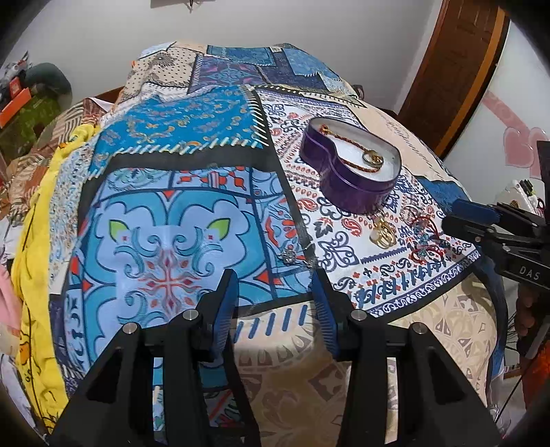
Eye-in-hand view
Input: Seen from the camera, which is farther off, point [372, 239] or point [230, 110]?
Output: point [230, 110]
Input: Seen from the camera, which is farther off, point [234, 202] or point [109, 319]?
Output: point [234, 202]
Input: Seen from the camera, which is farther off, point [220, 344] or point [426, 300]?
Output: point [426, 300]
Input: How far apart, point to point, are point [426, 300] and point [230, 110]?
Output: 29cm
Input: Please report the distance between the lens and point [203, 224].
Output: 14cm
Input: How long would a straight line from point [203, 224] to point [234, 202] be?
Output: 3cm
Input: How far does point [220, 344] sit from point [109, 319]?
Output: 8cm
